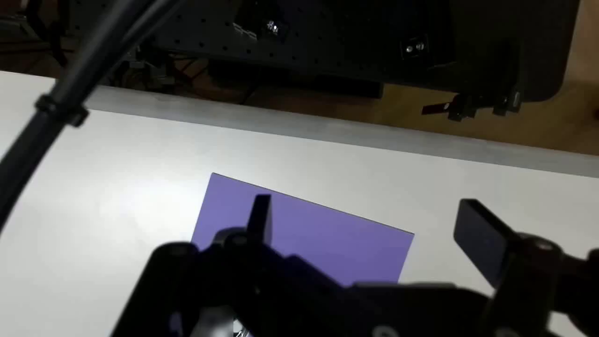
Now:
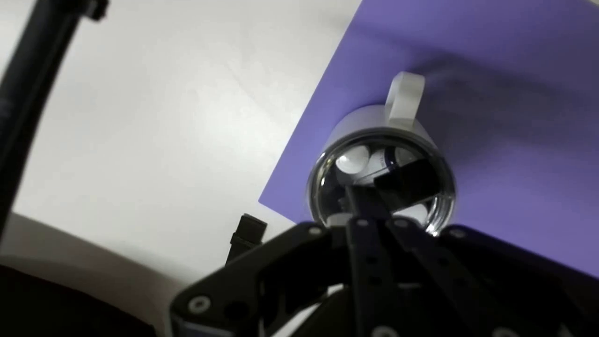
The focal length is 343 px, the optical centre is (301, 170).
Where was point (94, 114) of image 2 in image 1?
[41, 305]
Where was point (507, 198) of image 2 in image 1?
hidden
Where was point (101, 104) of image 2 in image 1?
[46, 297]
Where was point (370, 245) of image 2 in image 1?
on the gripper
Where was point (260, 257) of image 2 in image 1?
on the gripper
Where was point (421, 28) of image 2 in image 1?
[232, 221]
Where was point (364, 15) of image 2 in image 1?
[202, 220]
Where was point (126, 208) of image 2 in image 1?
out of view
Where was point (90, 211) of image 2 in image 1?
out of view
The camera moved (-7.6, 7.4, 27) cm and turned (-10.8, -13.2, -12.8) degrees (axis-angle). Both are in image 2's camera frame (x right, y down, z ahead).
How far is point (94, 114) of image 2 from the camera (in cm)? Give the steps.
Match in image 1: (41, 305)
Lens distortion: small
Without the rotation = (41, 305) rotated by (10.8, 13.2, 12.8) degrees = (143, 180)
Shift in y = 180 - 114 = 66 px
Pixels from centre = 180 - 170 = 10 px
Depth = (focal length * move down - pixels from centre * move ahead) / shift = (343 * 7.4 - 10 * 27) / 66 = (2538.2 - 270) / 66 = 2268.2 / 66 = 34.4 cm
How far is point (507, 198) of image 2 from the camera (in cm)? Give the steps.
Match in image 1: hidden, so can't triangulate
Depth by eye: about 28.5 cm
